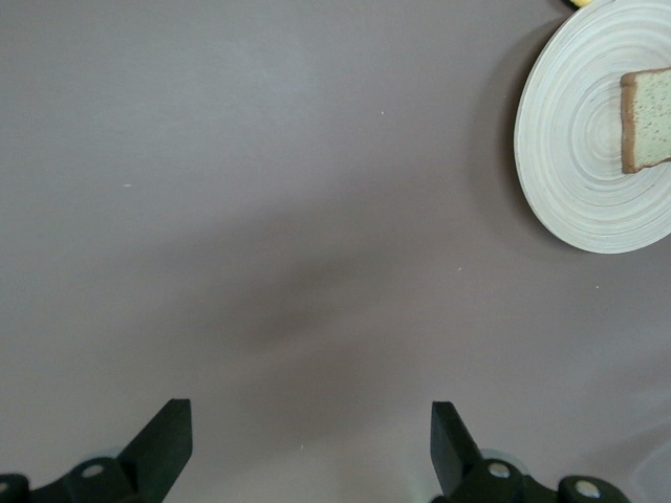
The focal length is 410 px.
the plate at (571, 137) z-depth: 0.47m
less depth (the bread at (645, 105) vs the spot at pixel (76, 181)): The spot at pixel (76, 181)
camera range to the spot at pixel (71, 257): 0.42m
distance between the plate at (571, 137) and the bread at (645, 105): 0.09m
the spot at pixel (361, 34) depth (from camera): 0.42m
